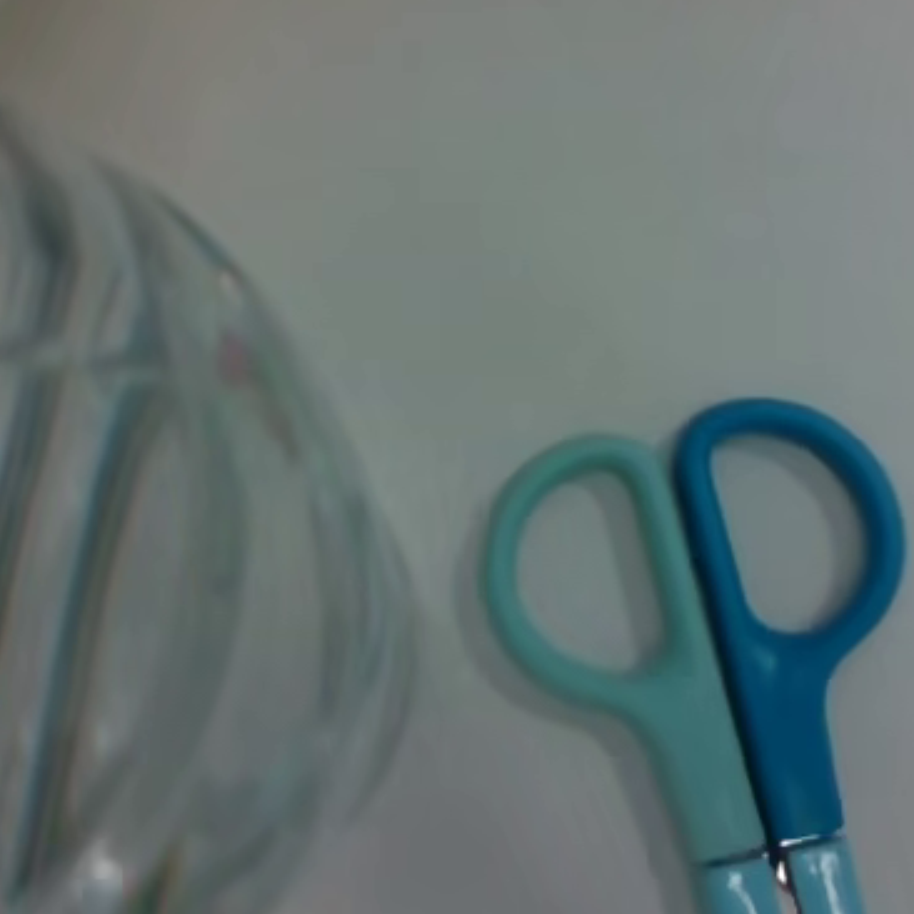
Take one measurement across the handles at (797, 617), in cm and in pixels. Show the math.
True size ≈ 2.4 cm
Opposite edges: (716, 639), (895, 593)
Size in the image = sqrt((895 - 716)^2 + (639 - 593)^2) = 185 px
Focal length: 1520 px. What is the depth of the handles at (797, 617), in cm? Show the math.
Depth = focal length * true size / size in the image = 1520 * 2.4 / 185 = 19.7 cm
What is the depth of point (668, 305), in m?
0.206
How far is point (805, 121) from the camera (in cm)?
21.1
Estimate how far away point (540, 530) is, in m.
0.200
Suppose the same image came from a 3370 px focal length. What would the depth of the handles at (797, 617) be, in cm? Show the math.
Depth = focal length * true size / size in the image = 3370 * 2.4 / 185 = 43.7 cm
